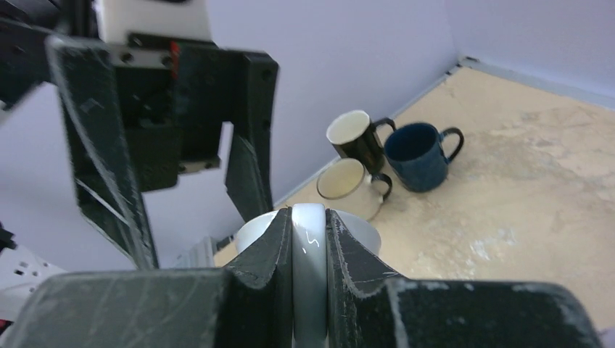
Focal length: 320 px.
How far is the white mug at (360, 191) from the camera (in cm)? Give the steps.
Real span ≈ 11.5 cm
Edge pixels: (323, 173), (382, 202)
Apparent span = √((382 - 323)² + (202 - 173)²) = 66 px
Distance = focal length · real span / apparent span = 320 · 11.5 / 66 = 55.8 cm
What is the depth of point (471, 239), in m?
0.438
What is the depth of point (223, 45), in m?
0.561
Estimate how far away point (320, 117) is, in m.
0.701
